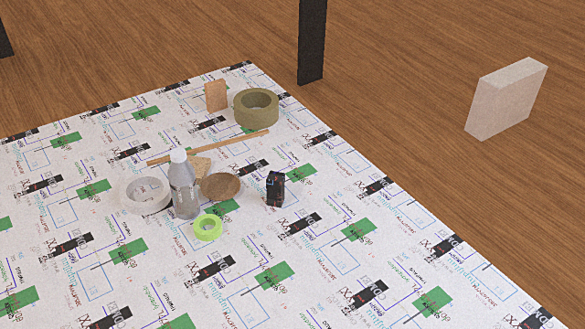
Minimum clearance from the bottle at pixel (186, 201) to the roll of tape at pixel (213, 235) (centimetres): 1.8 cm
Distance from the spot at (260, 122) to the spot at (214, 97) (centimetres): 13.9 cm
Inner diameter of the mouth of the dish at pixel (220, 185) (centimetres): 8.1 cm
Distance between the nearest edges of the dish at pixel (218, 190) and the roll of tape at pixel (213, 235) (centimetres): 4.3 cm
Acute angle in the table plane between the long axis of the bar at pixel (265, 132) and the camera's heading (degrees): 64°
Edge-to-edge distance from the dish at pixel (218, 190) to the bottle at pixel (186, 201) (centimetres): 1.8 cm
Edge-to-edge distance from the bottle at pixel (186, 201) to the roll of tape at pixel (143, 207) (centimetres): 2.2 cm
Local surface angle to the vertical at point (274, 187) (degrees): 0°
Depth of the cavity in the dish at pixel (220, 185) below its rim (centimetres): 1.2 cm
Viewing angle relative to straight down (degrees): 48°
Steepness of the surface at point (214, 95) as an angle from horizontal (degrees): 90°
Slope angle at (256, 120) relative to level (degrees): 90°
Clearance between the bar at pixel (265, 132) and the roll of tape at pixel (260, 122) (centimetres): 1.2 cm
